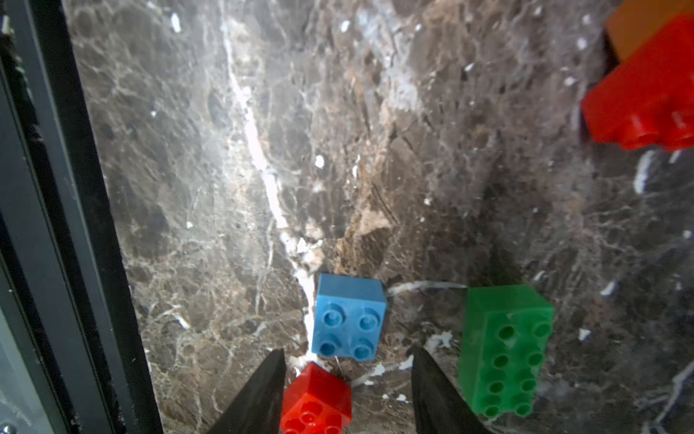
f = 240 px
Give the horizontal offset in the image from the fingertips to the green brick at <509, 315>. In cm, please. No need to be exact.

8 centimetres right, more or less.

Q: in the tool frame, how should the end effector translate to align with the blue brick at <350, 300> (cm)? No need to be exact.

You'd go 0 centimetres right and 1 centimetre up.

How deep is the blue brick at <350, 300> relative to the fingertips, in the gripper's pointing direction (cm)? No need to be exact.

Something like 2 centimetres.

